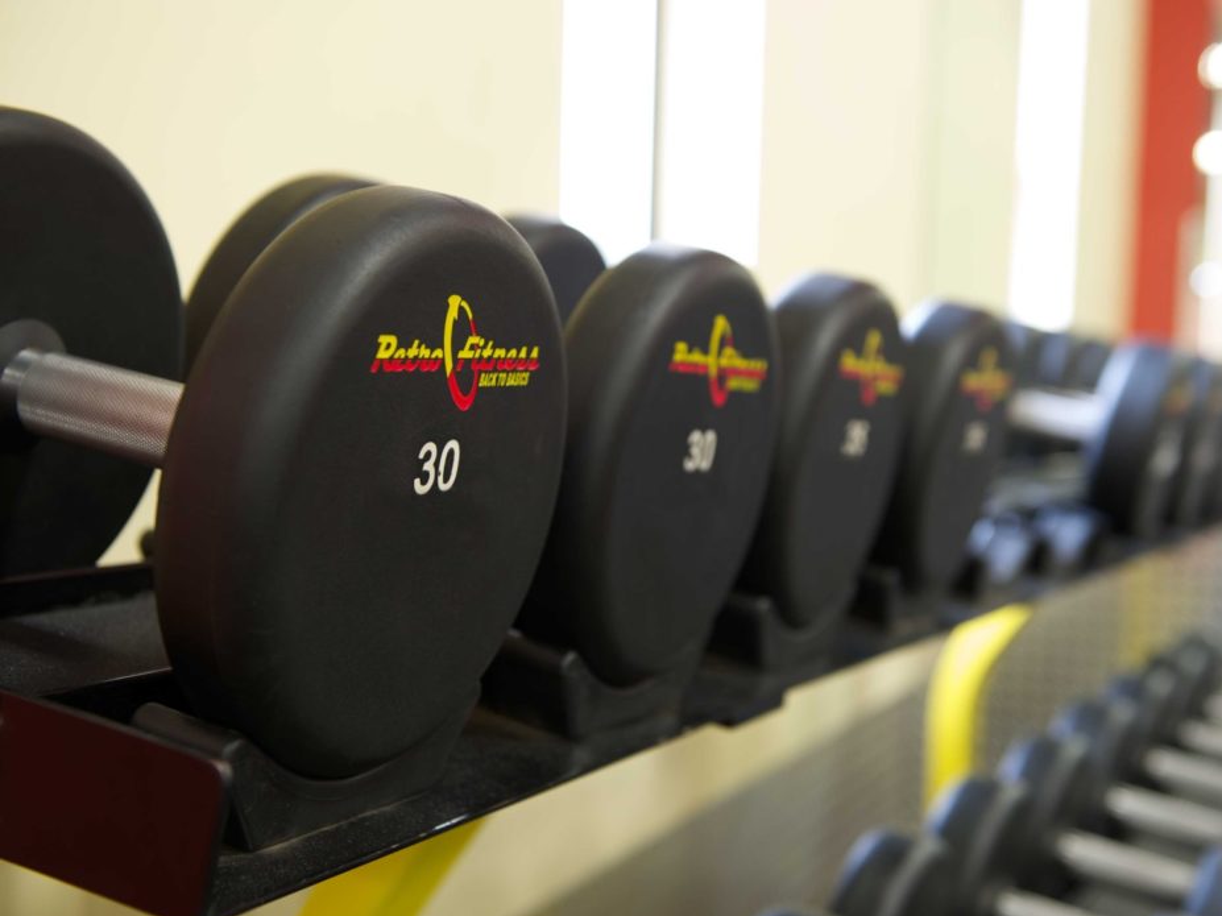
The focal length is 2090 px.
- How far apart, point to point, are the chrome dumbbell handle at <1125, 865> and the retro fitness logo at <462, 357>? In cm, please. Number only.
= 87.3
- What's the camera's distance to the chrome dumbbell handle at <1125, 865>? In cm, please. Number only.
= 145.5
